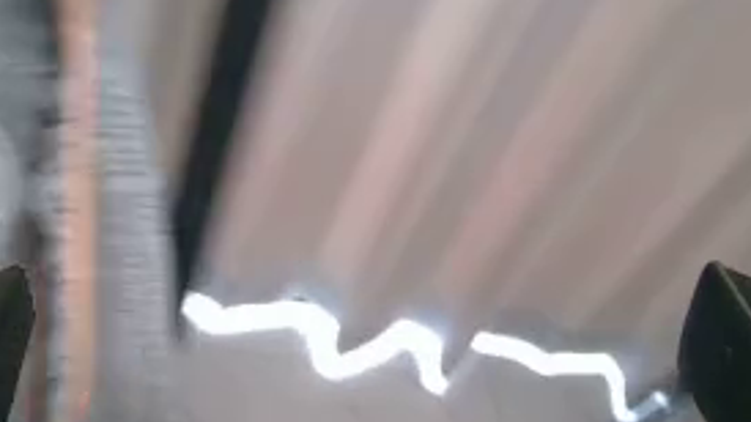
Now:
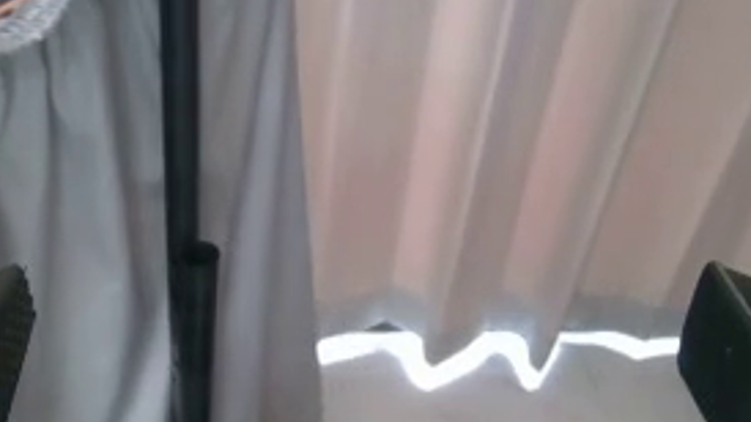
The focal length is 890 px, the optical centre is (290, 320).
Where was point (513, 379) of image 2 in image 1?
[417, 379]
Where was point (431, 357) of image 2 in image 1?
[342, 345]
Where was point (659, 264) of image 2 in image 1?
[592, 284]
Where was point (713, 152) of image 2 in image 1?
[664, 204]
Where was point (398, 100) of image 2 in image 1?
[361, 104]
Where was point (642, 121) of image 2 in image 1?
[603, 167]
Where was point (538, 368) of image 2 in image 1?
[446, 372]
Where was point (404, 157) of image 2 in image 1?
[355, 157]
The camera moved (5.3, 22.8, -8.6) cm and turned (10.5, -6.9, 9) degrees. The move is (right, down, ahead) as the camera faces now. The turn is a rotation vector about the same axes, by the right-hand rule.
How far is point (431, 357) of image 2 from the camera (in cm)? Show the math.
Match in image 1: (342, 345)
Lens distortion: small
Without the rotation = (342, 345) rotated by (-10.5, 6.9, -9) degrees = (470, 495)
Disparity in y = 495 − 357 = 138 px
Pixels from centre = 495 − 320 = 175 px
Depth = (focal length × move down − pixels from centre × move ahead) ÷ disparity = (890 × 22.8 − 175 × (-8.6)) ÷ 138 = (20292 − (-1505)) ÷ 138 = 21797 ÷ 138 = 157.9 cm
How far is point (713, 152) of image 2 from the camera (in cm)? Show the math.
Match in image 1: (664, 204)
Lens distortion: small
Without the rotation = (664, 204) rotated by (-10.5, 6.9, -9) degrees = (780, 297)
Disparity in y = 297 − 152 = 145 px
Pixels from centre = 297 − 320 = -23 px
Depth = (focal length × move down − pixels from centre × move ahead) ÷ disparity = (890 × 22.8 − (-23) × (-8.6)) ÷ 145 = (20292 − 197.8) ÷ 145 = 20094.2 ÷ 145 = 138.6 cm
